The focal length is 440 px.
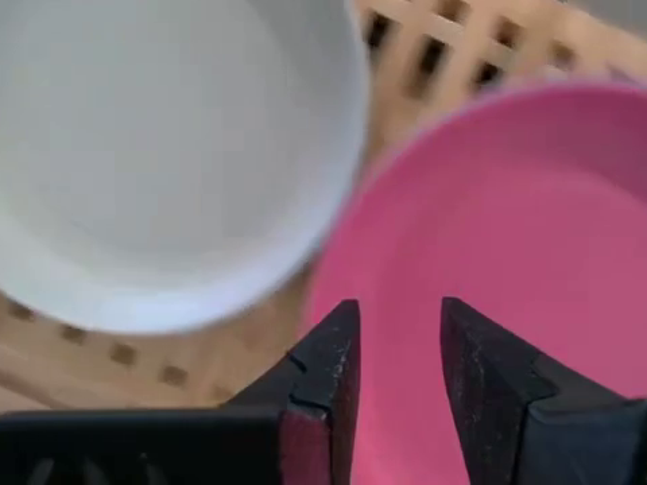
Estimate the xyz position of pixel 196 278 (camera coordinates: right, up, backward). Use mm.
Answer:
(-61, -17, -215)

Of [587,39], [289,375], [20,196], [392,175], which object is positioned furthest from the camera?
[20,196]

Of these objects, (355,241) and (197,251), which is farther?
(197,251)

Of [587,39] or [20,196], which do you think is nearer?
[587,39]

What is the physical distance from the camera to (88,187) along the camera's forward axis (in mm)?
217

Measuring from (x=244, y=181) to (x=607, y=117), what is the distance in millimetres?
152

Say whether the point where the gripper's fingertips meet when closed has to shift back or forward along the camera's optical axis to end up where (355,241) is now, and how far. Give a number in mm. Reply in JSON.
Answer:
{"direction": "forward", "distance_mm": 61}

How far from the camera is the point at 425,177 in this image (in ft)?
0.536

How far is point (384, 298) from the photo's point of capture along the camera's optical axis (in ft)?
0.583

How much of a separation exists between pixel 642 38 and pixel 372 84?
4.77 inches

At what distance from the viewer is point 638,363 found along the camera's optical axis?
17.5cm

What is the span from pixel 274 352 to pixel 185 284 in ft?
0.176

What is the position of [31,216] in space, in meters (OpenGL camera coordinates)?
(-0.137, 0.012, -0.216)

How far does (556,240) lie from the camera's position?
172mm

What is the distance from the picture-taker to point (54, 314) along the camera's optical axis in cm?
20.4

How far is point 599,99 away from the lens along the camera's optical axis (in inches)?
5.68

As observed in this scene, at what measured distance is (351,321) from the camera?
0.293 feet

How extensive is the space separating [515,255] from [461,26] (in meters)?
0.105

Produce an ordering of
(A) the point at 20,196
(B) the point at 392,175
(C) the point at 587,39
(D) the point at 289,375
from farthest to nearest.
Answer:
(A) the point at 20,196, (C) the point at 587,39, (B) the point at 392,175, (D) the point at 289,375

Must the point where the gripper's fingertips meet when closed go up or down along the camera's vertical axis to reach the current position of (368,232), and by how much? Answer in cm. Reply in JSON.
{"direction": "up", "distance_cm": 2.3}

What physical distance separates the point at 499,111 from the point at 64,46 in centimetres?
19.7

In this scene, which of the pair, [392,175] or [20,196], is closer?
[392,175]

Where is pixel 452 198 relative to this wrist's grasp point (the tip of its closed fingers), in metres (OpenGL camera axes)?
(0.032, 0.036, -0.062)

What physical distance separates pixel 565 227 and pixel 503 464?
0.132 metres

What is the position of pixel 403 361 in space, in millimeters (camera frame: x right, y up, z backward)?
(34, -50, -180)

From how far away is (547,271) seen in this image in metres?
0.174

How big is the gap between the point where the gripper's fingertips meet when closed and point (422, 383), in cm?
8.7
